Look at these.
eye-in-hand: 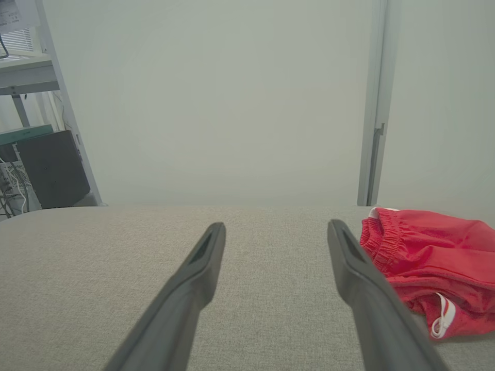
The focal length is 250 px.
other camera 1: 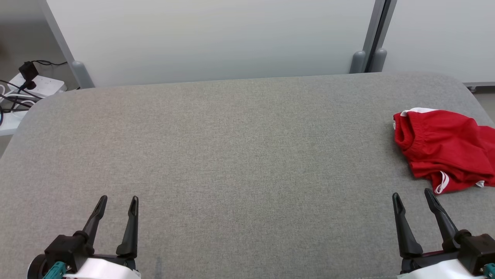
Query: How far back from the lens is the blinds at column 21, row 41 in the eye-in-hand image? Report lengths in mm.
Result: 1040 millimeters
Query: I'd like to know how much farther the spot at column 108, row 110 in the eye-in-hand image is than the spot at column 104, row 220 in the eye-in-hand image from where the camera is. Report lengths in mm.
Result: 340 millimeters
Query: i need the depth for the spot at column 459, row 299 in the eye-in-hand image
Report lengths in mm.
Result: 221 millimeters
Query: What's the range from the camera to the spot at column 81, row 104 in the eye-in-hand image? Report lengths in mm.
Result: 949 millimeters
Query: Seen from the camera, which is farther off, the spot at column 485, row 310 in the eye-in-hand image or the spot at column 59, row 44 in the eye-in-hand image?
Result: the spot at column 59, row 44 in the eye-in-hand image
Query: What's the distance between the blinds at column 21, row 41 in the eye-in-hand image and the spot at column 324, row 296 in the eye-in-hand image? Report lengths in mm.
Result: 1381 millimeters
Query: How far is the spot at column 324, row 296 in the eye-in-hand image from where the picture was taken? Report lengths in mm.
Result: 283 millimeters
